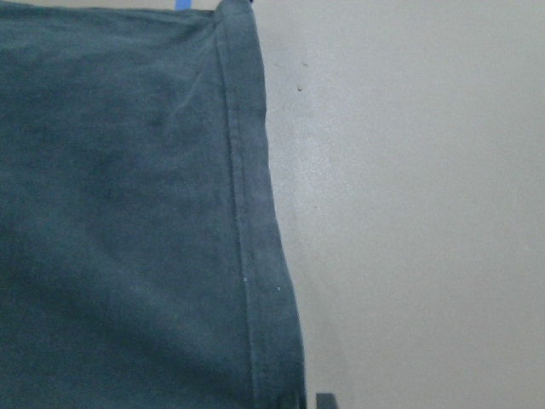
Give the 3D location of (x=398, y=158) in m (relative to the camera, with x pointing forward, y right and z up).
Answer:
(0.236, 0.075, 0.027)

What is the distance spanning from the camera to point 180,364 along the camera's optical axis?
14.9cm

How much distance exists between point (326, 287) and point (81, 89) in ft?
0.521

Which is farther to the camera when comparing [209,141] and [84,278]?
[209,141]

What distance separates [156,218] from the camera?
175 mm

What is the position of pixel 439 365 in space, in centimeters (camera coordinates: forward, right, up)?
(19.1, 8.1, -7.8)

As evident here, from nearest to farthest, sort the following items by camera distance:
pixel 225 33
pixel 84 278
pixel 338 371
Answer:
pixel 84 278
pixel 338 371
pixel 225 33

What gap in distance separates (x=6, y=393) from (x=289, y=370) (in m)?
0.103

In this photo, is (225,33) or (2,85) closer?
(2,85)

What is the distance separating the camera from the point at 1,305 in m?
0.151

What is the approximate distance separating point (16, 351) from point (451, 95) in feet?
0.914

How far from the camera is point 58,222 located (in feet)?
0.536

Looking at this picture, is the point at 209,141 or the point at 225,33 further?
the point at 225,33

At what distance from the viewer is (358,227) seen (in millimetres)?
213

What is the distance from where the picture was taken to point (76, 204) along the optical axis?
0.173m

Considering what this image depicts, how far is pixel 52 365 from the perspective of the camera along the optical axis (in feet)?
0.481

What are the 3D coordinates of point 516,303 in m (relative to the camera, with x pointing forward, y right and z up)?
(0.211, 0.131, -0.054)

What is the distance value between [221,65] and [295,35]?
0.073 metres

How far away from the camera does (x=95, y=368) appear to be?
14.7cm

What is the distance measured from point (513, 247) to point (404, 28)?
168mm

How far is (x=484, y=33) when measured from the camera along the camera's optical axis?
298 mm

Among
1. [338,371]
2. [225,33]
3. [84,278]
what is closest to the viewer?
[84,278]

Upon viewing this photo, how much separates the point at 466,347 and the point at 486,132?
0.140 meters
